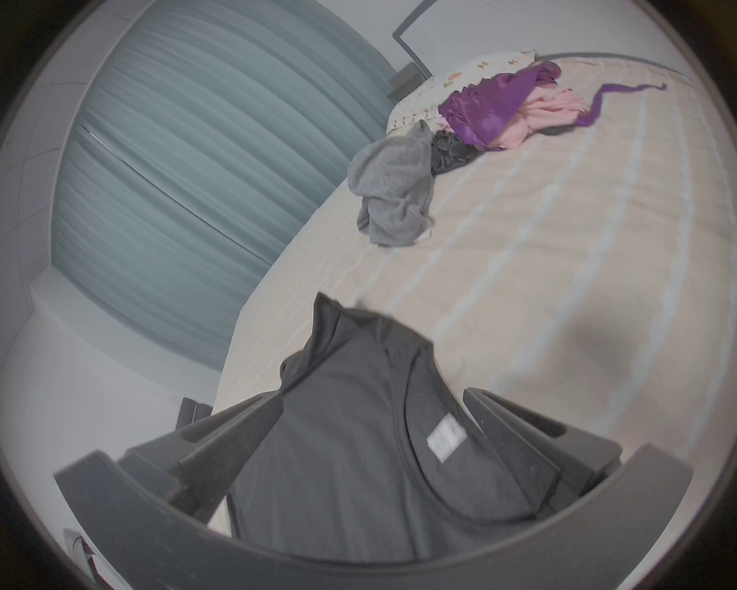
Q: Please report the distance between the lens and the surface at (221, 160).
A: 96.2 centimeters
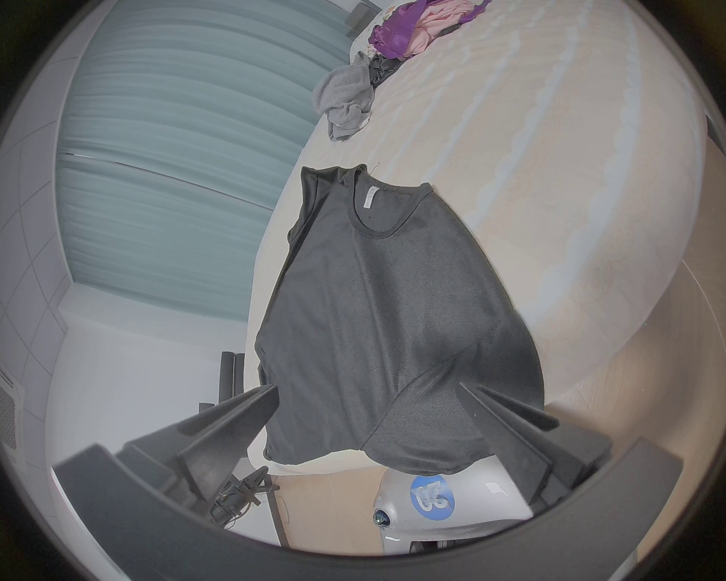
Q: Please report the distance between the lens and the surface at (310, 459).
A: 23.5 centimeters
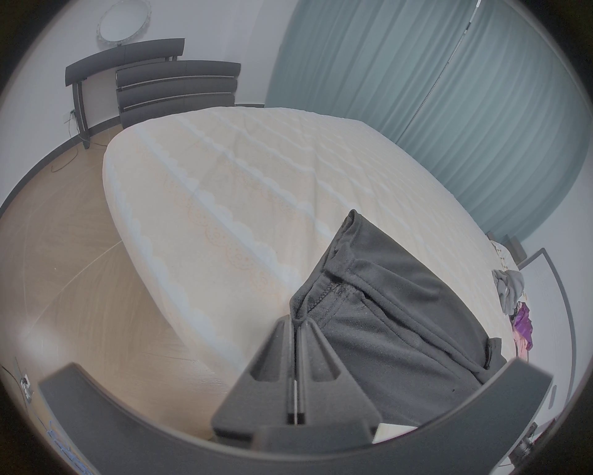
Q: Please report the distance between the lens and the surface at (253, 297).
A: 11.6 centimeters
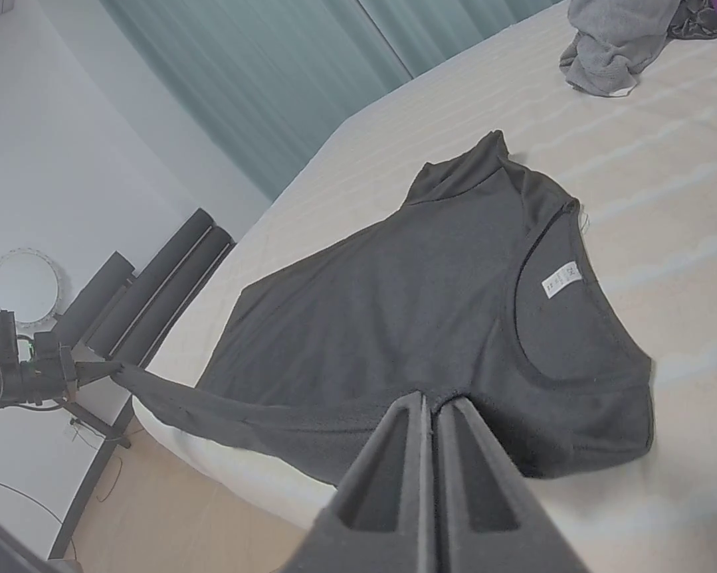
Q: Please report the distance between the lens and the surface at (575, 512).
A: 14.5 centimeters
